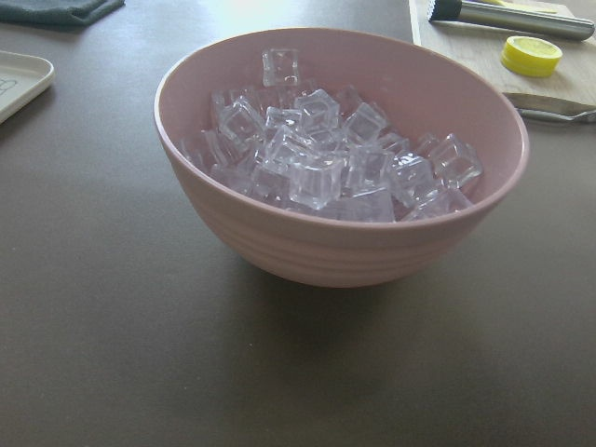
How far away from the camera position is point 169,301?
0.268 metres

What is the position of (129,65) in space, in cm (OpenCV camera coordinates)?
(-17.3, -16.5, 44.5)

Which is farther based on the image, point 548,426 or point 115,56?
point 115,56

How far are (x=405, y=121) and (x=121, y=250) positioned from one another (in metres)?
0.217

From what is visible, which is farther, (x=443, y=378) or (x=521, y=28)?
(x=521, y=28)

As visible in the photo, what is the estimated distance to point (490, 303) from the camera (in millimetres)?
289

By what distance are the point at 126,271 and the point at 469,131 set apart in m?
0.239

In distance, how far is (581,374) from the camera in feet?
0.853

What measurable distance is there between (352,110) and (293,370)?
0.188 m

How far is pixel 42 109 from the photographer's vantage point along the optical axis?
1.256ft

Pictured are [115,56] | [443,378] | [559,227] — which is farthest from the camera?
[115,56]

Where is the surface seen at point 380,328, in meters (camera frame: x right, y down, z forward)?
(0.051, 0.064, 0.269)

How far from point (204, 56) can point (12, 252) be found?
0.582ft

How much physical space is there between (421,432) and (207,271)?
0.159 metres

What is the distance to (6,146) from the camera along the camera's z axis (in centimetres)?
34.7

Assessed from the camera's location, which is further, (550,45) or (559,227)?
(550,45)

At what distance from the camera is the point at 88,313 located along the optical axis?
0.258 m

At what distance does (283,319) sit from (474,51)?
16.07 inches

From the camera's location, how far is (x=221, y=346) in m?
0.251

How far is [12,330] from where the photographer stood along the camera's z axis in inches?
9.70

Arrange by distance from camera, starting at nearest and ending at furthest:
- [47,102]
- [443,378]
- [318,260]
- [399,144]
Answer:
1. [318,260]
2. [443,378]
3. [399,144]
4. [47,102]

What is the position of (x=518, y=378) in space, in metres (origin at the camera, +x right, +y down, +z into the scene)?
(0.130, 0.090, 0.255)

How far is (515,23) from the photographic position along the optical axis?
0.533 m
